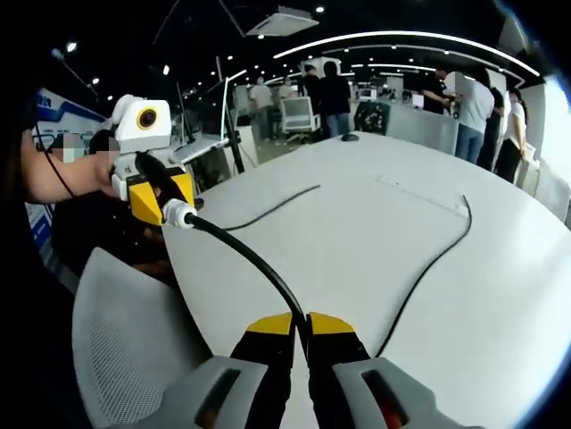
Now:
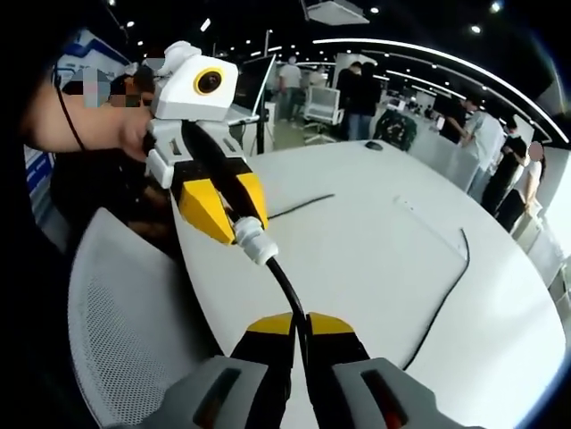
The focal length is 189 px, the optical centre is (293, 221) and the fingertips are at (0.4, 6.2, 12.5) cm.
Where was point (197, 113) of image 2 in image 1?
[145, 144]
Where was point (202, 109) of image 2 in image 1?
[148, 140]
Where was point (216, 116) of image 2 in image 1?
[161, 144]
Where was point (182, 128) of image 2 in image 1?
[136, 157]
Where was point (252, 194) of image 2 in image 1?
[182, 185]
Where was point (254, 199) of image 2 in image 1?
[182, 188]
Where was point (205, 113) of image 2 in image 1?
[152, 143]
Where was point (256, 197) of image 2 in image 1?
[184, 187]
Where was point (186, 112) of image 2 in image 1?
[136, 145]
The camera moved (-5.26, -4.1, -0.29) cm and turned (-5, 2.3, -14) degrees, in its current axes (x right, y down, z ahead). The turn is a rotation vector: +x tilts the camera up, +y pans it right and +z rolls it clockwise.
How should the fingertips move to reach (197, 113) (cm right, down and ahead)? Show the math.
In image 1: (145, 144)
Lens distortion: too large to triangulate
Depth ~ 14.1 cm
Right of the camera ~ -9.1 cm
Down from the camera ~ -10.3 cm
From the fingertips = (right, down, depth) - fingertips = (-9.1, -10.3, 14.1) - (0.4, 6.2, 12.5) = (-9.5, -16.5, 1.6) cm
If I closed now, would that point be between the fingertips? no
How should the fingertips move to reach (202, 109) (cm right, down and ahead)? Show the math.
In image 1: (148, 140)
Lens distortion: too large to triangulate
Depth ~ 14.0 cm
Right of the camera ~ -8.6 cm
Down from the camera ~ -10.6 cm
From the fingertips = (right, down, depth) - fingertips = (-8.6, -10.6, 14.0) - (0.4, 6.2, 12.5) = (-9.0, -16.8, 1.5) cm
If I closed now, would that point be between the fingertips? no
